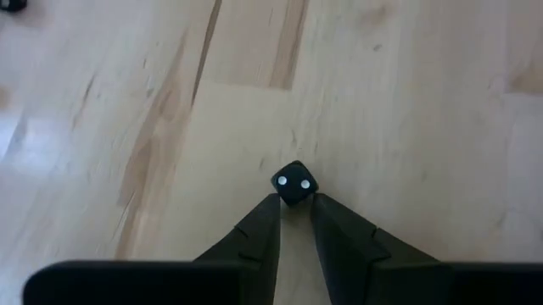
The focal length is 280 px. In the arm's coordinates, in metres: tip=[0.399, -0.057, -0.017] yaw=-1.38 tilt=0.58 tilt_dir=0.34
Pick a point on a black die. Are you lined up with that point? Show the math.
Black die: at (293, 180)
Spot straight below the gripper: (299, 202)
Gap right in the picture ≈ -0.003 m
Gap up in the picture ≈ 0.008 m
Picture right, in the arm's axes = (cos(yaw), sin(yaw)) = (cos(-1.38), sin(-1.38)) = (0.190, -0.982)
Picture up, in the arm's axes = (-sin(yaw), cos(yaw)) = (0.982, 0.190)
Move = gap right * picture right + gap up * picture up = -0.003 * (0.190, -0.982) + 0.008 * (0.982, 0.190) = (0.007, 0.004) m
New position = tip + move = (0.399, -0.057) + (0.007, 0.004) = (0.406, -0.053) m
Length of the move = sqrt(0.007^2 + 0.004^2) = 0.008 m
Lined up (within 0.02 m)? 0.008 < 0.02, so yes
